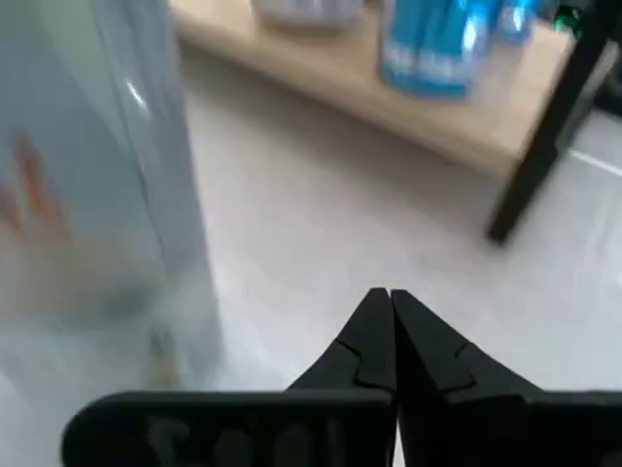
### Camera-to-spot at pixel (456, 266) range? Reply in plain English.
Estimated at 17.5 centimetres.

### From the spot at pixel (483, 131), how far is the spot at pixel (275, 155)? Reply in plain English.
My estimate is 11.0 centimetres.

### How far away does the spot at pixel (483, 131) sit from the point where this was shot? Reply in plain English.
I'd say 16.5 centimetres.

